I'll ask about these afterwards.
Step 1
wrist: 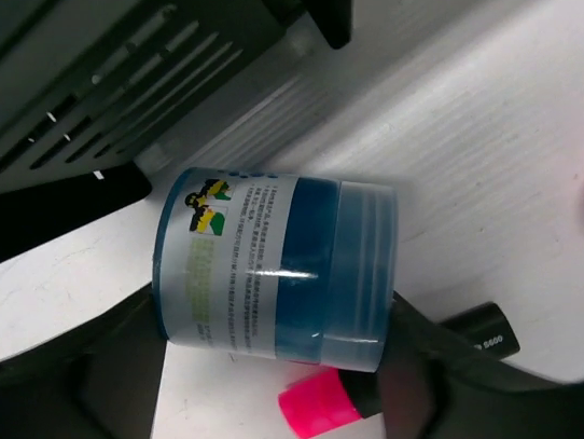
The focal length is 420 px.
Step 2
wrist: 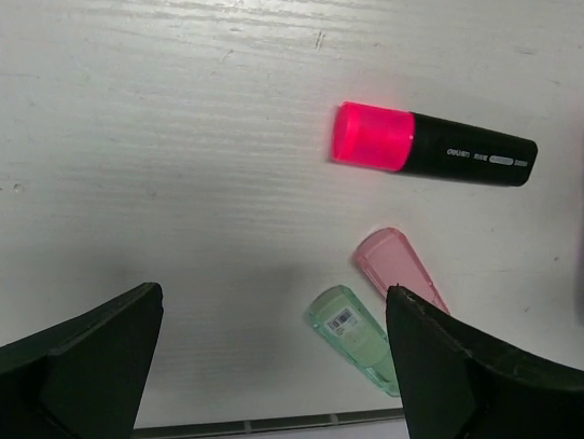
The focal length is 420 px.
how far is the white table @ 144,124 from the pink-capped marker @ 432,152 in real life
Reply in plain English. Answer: ~12.8 cm
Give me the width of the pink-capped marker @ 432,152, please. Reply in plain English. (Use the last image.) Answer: Approximately 2.6 cm.
